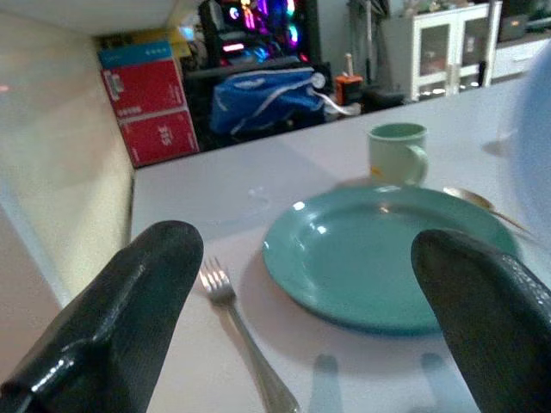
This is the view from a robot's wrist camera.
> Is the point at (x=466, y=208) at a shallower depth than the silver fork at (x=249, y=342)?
nope
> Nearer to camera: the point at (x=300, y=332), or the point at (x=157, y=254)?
the point at (x=157, y=254)
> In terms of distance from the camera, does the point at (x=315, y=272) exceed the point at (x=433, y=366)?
yep
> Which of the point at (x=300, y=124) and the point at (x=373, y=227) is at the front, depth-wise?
the point at (x=373, y=227)
